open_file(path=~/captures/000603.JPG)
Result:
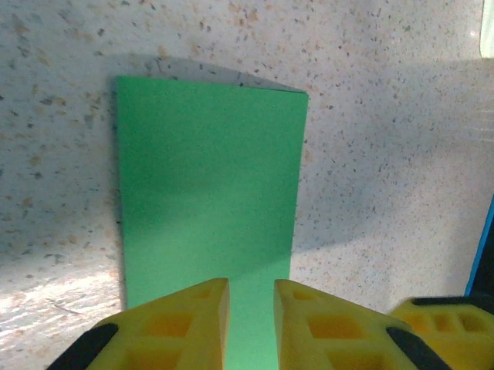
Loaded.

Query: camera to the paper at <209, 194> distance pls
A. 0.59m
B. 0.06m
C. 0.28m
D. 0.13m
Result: D.
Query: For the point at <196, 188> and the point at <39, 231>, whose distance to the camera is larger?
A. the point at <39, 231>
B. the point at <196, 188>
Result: B.
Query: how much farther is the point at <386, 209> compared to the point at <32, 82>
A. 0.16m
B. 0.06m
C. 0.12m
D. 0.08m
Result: A.
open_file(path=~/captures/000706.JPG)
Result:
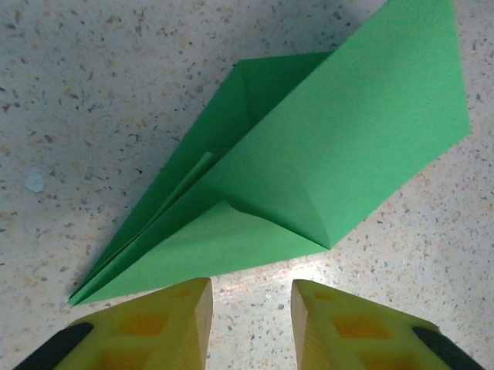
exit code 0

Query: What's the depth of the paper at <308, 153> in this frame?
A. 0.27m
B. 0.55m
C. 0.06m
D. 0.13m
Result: D.
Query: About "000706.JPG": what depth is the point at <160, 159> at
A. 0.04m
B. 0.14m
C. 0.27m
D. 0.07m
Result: B.
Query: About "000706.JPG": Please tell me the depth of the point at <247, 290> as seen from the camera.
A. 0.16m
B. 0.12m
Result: A.
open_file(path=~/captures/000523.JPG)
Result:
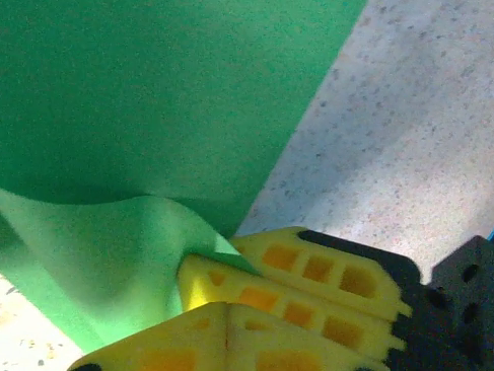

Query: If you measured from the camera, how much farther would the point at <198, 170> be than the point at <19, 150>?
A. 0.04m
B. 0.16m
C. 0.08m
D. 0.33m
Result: A.
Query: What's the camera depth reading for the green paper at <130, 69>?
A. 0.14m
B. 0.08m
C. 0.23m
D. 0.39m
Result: B.
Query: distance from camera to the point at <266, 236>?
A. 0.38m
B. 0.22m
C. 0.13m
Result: C.
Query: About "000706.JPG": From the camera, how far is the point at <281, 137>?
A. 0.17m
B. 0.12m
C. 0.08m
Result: B.
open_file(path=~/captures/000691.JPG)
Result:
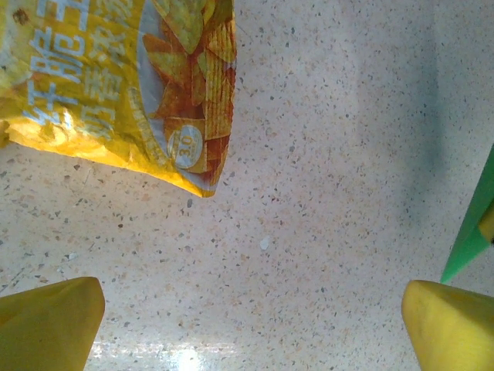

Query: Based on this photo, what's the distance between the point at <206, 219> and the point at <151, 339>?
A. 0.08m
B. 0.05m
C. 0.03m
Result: A.
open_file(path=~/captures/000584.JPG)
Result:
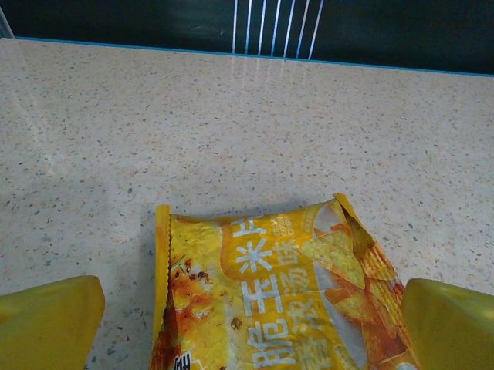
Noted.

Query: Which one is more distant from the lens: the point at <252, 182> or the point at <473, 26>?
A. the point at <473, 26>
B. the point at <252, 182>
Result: A.
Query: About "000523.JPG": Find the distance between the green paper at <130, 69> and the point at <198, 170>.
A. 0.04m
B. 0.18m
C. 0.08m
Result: A.
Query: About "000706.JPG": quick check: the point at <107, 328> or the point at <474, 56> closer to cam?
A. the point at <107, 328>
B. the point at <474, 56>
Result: A.
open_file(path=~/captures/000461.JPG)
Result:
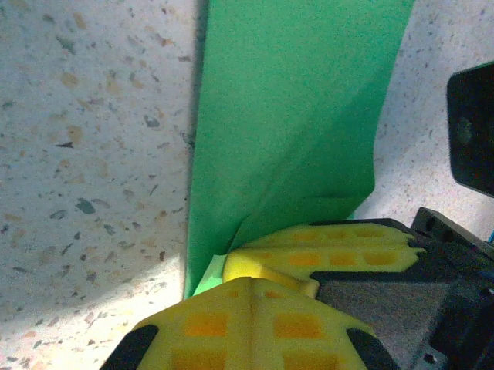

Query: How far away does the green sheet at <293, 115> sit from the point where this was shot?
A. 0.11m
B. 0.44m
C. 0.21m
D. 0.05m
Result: A.
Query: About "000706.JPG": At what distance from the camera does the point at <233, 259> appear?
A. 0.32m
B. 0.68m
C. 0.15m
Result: C.
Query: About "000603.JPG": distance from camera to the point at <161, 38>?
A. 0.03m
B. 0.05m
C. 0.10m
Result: C.
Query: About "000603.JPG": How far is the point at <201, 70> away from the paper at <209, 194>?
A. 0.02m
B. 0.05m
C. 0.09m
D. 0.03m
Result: B.
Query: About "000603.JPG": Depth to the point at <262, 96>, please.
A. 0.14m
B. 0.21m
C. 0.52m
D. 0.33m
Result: A.
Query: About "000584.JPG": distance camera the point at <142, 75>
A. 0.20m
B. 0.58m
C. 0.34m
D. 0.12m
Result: C.
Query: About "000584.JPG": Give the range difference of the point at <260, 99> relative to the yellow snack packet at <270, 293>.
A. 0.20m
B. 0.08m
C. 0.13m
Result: A.
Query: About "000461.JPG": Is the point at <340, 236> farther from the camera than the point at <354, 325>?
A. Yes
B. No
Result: A.
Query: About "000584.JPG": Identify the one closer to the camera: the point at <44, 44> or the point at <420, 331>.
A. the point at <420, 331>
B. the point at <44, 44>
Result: A.
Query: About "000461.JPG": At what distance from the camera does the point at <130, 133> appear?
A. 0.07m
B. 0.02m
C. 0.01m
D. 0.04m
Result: A.
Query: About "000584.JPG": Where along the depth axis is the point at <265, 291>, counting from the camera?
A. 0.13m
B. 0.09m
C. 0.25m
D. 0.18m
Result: A.
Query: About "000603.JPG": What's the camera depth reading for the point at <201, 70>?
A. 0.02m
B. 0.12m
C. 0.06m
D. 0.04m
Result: B.
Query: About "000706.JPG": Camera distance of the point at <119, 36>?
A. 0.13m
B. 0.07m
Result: A.
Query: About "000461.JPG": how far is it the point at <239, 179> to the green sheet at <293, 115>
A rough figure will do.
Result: 0.03m
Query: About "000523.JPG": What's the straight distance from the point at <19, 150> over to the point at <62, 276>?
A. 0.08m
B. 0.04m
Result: B.
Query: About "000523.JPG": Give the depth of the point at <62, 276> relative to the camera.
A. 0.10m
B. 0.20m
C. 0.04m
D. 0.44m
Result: A.
